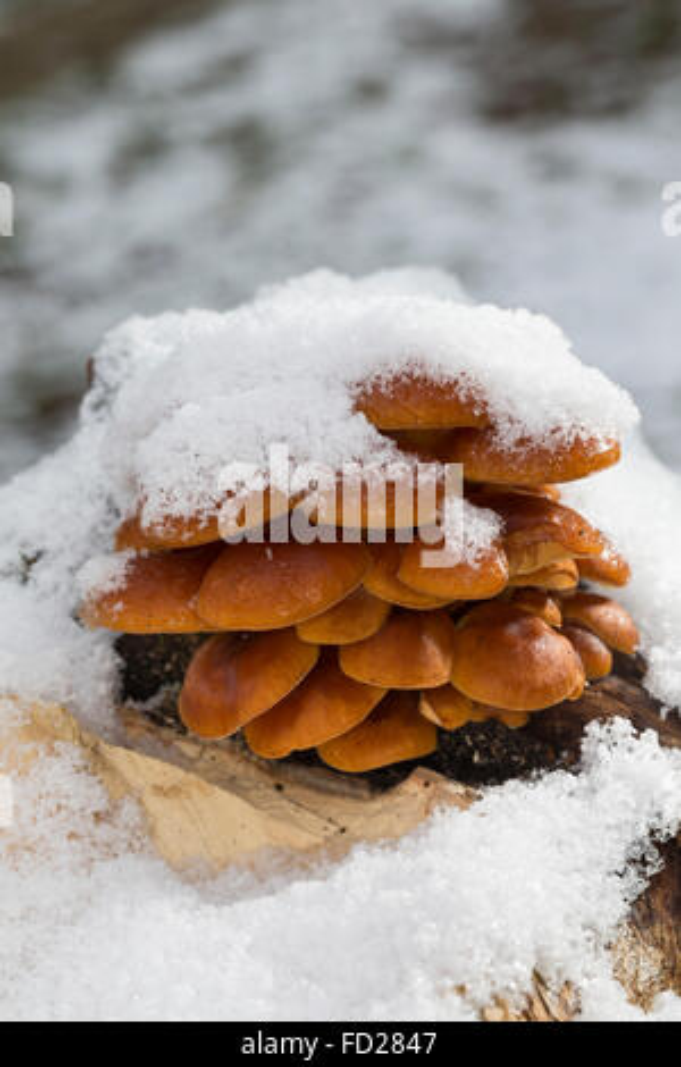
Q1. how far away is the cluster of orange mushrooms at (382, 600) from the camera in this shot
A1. 346 millimeters.

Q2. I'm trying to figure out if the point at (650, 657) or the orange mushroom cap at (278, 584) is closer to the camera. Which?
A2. The orange mushroom cap at (278, 584).

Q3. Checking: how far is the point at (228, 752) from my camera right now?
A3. 377 millimeters.

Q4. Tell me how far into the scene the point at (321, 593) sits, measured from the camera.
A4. 322 millimeters.

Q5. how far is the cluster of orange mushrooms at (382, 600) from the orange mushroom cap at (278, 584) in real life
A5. 34 millimeters.

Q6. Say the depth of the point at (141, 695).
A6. 394 millimeters.

